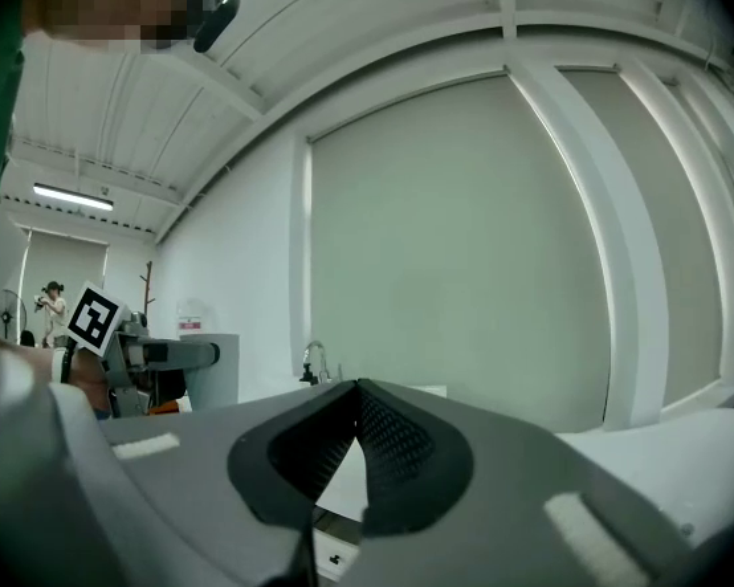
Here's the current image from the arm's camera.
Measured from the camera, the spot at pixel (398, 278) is three feet away.
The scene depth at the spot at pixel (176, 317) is five feet.
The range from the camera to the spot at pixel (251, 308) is four feet.
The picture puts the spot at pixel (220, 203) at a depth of six feet.
